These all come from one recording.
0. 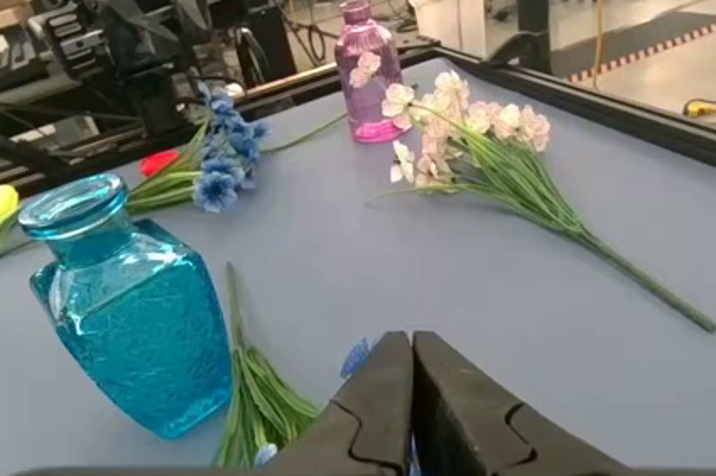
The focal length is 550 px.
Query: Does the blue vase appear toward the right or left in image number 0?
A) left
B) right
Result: A
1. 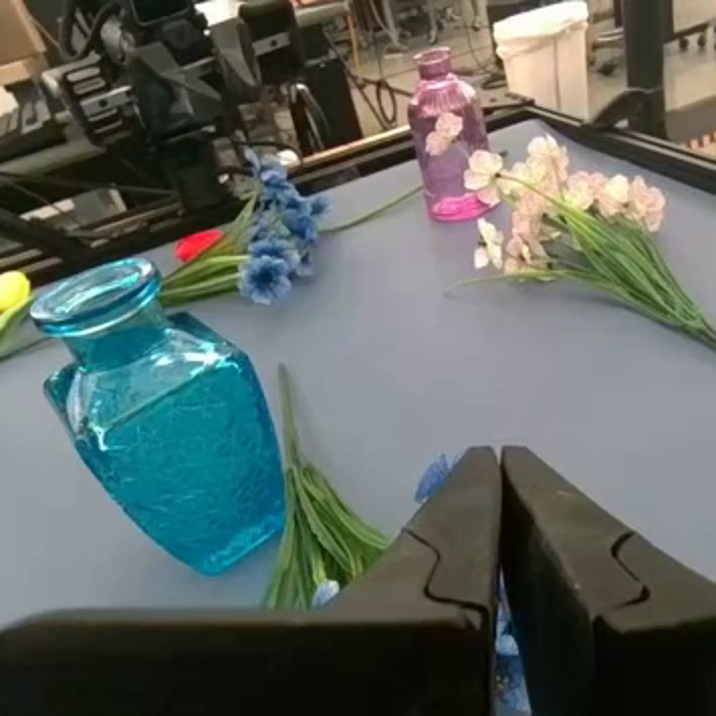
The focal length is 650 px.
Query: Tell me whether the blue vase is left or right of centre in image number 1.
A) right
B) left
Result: B
